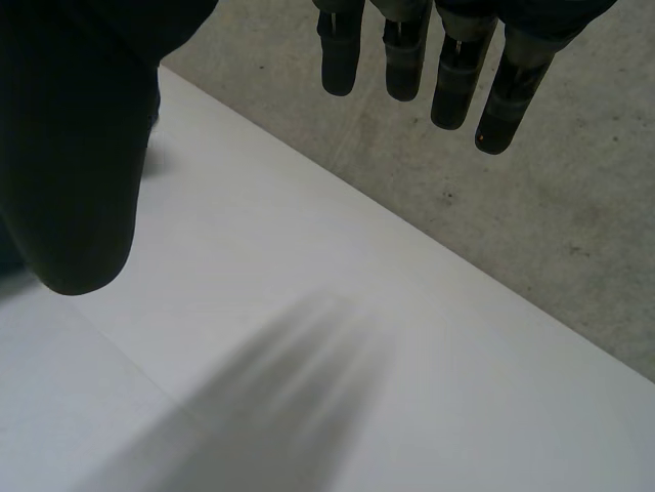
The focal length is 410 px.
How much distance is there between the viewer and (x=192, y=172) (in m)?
0.573

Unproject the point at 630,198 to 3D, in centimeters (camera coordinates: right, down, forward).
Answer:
(43.2, -6.2, 56.1)

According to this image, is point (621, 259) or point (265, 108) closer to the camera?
point (621, 259)

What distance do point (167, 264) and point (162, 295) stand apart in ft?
0.142

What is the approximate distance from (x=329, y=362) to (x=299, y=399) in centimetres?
5.6

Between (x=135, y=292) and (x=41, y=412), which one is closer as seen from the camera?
(x=41, y=412)

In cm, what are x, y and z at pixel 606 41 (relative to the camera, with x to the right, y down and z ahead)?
(37.5, -26.7, 53.1)

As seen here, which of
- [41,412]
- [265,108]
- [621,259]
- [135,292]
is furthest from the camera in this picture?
[265,108]

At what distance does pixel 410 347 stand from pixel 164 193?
1.191 ft

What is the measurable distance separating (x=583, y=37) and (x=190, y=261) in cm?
59.0

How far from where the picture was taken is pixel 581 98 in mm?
558

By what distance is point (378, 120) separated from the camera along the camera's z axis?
68.9 cm

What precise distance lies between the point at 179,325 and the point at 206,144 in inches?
13.87

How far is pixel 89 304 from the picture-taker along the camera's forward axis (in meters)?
0.366

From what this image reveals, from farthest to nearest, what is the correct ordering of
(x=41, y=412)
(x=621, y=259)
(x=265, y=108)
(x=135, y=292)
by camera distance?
(x=265, y=108) > (x=621, y=259) > (x=135, y=292) > (x=41, y=412)

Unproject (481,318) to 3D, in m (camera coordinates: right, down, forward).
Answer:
(0.225, 0.108, 0.573)

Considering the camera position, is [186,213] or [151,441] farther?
[186,213]

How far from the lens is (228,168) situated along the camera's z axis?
0.617m

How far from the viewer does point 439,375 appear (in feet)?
1.529

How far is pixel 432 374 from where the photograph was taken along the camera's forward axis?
0.463 metres

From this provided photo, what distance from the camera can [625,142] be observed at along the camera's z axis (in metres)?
0.549

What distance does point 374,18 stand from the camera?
2.135 ft

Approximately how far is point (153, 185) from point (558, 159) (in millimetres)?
571
